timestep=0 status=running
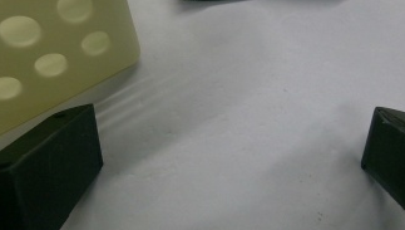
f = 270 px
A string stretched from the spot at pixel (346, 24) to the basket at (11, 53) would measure 130 mm.
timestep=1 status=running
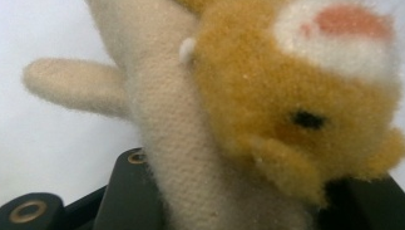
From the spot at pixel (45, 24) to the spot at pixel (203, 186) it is 224 mm.
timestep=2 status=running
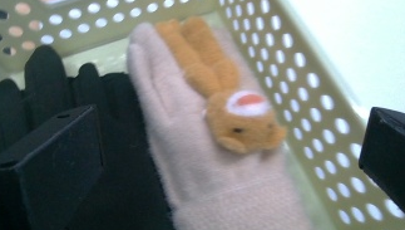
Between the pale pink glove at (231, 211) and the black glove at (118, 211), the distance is 66 mm.
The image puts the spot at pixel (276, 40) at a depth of 184 mm.
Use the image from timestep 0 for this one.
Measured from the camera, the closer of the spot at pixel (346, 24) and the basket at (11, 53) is the basket at (11, 53).
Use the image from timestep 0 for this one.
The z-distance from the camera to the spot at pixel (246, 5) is 127 mm.
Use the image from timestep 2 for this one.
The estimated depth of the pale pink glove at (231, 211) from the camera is 144 mm.
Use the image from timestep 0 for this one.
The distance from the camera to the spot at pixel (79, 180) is 78 mm.
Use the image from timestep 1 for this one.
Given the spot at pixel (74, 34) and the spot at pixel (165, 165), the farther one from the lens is the spot at pixel (74, 34).
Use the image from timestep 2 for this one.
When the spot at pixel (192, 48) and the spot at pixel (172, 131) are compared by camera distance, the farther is the spot at pixel (192, 48).
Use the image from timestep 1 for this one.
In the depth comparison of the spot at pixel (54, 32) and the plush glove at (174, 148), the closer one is the plush glove at (174, 148).
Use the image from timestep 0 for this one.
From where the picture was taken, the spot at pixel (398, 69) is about 111 mm away.
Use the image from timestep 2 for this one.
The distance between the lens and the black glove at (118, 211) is 158 mm.
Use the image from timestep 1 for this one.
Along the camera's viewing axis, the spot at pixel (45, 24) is 226 mm out.
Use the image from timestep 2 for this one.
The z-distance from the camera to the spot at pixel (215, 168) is 153 mm.
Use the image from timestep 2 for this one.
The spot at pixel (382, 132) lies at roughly 80 mm from the camera.
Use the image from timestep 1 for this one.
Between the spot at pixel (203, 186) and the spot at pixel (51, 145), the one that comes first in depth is the spot at pixel (203, 186).
